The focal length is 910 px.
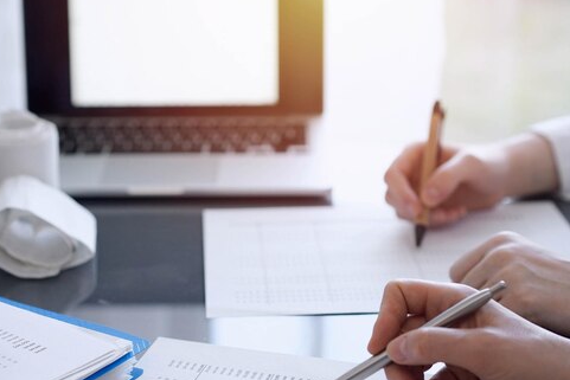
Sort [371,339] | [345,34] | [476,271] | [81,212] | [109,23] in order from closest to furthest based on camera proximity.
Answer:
[371,339], [476,271], [81,212], [109,23], [345,34]

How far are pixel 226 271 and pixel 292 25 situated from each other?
16.6 inches

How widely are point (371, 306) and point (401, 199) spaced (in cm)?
22

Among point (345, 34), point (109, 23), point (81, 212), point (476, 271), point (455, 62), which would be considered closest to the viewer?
point (476, 271)

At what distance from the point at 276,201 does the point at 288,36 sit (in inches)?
9.1

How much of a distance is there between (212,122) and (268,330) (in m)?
0.51

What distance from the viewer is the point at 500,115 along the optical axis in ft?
8.04

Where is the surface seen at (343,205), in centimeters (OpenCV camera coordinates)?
(7, 2, 110)

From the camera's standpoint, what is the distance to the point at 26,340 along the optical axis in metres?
0.66

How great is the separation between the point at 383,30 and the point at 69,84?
2.50ft

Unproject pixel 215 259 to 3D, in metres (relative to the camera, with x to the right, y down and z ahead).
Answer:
(-0.07, 0.07, 0.93)

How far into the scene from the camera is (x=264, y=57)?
3.94ft

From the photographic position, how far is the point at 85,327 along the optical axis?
0.72 m

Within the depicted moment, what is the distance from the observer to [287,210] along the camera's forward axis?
3.52ft

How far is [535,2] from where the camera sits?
8.06 feet

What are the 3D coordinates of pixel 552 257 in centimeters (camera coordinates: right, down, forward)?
(24, 6, 80)

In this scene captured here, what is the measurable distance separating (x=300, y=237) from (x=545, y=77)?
5.59 feet

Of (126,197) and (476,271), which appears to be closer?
(476,271)

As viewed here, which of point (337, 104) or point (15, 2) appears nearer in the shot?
point (15, 2)

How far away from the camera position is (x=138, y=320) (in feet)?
2.59

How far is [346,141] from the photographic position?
1396mm

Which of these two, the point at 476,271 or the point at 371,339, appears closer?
the point at 371,339

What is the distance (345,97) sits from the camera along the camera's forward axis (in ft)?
5.88
